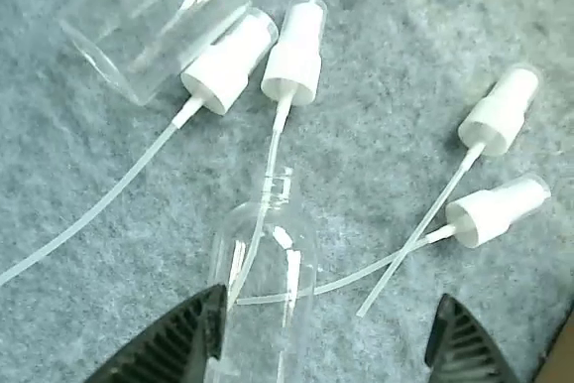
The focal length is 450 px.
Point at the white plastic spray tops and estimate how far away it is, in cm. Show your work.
Location: (495, 211)
Edges: (453, 229), (548, 188)
Span in the image = √((548 - 453)² + (229 - 188)²) = 103 px
Real span ≈ 4.8 cm
Depth = focal length · real span / span in the image = 450 · 4.8 / 103 = 21.0 cm
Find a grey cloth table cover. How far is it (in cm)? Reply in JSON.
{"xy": [39, 156], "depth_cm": 18.0}
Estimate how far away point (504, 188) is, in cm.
20.5
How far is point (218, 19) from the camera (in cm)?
19.6
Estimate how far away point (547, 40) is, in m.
0.228
